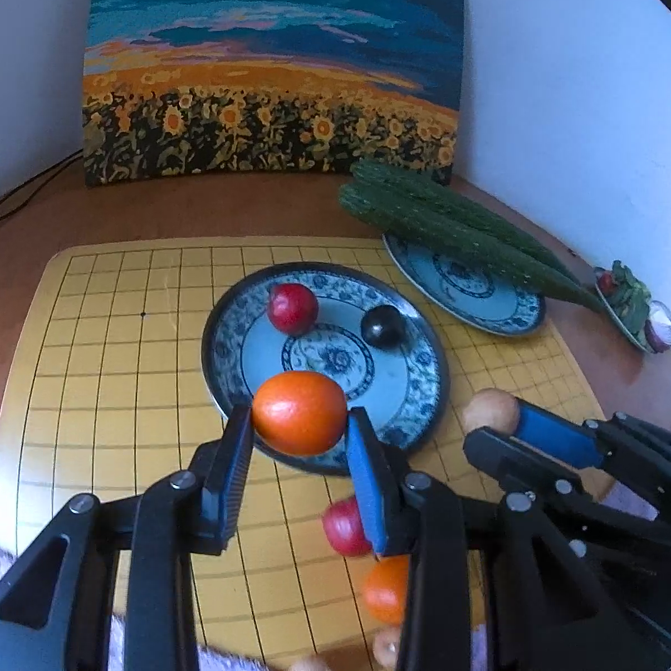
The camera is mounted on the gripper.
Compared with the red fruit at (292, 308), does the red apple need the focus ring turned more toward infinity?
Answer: no
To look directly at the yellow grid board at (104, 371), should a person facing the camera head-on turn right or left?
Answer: right
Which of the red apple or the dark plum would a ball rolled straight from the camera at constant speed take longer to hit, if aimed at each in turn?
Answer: the dark plum
